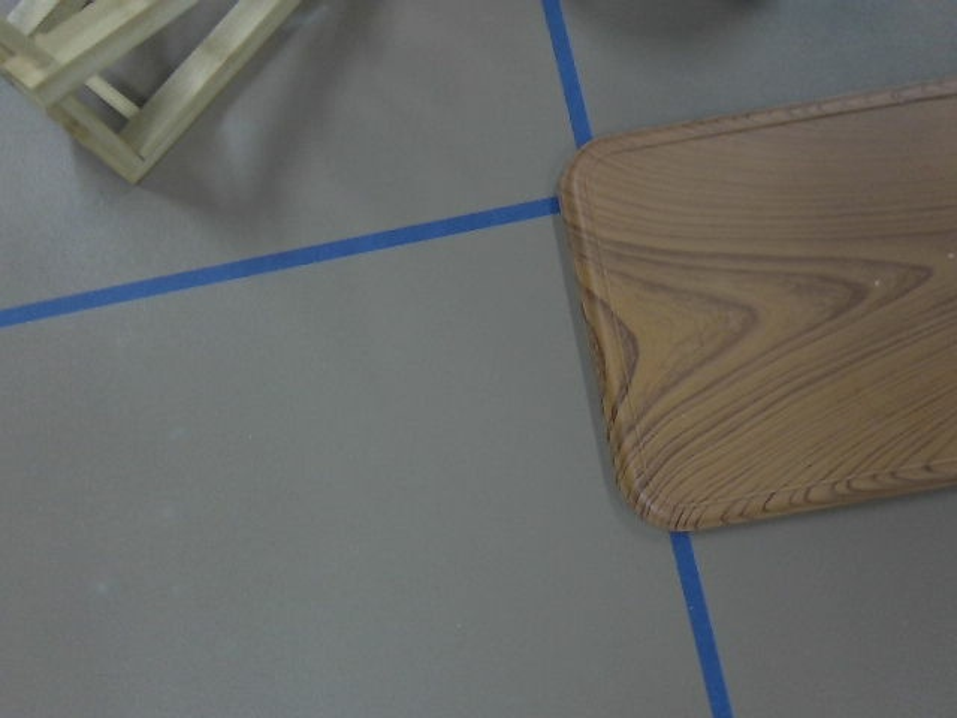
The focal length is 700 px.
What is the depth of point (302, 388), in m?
0.38
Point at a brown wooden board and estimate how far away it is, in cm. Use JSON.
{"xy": [766, 255], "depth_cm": 37.0}
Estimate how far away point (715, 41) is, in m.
0.40
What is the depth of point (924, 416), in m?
0.36
